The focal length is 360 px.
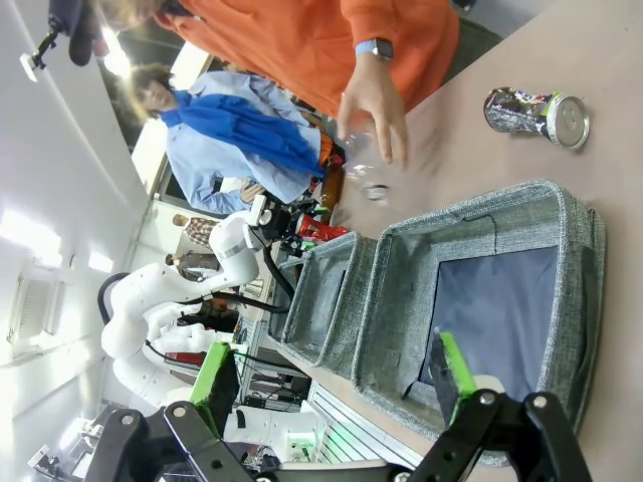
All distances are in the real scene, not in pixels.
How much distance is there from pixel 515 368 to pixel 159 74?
1.460 meters

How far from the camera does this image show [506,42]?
17.36 inches

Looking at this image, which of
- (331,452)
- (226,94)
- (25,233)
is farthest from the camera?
(25,233)

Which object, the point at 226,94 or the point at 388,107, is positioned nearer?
the point at 388,107

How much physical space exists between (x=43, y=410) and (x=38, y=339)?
801 mm

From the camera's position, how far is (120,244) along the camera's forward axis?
450.3 centimetres

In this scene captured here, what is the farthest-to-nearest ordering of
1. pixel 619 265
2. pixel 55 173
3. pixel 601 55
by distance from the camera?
pixel 55 173, pixel 601 55, pixel 619 265

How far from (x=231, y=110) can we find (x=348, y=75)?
0.657 meters

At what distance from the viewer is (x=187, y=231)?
5.256 m

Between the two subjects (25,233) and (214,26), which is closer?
(214,26)

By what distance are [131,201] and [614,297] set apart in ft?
17.113

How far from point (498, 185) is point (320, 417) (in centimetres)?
87.7

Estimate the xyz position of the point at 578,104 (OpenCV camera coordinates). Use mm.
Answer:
(254, -142, 280)

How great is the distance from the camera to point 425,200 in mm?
575

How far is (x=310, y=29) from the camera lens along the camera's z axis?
629 millimetres

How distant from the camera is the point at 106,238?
3.944 meters

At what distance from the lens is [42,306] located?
249.3 centimetres

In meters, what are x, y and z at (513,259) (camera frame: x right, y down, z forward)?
(0.201, 0.012, 0.348)

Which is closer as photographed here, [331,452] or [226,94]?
[331,452]

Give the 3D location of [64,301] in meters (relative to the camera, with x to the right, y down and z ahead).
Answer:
(-2.550, 0.530, 2.970)

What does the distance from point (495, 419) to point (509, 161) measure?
0.391m

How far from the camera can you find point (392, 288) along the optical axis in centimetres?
48.6

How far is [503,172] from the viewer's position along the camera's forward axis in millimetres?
409
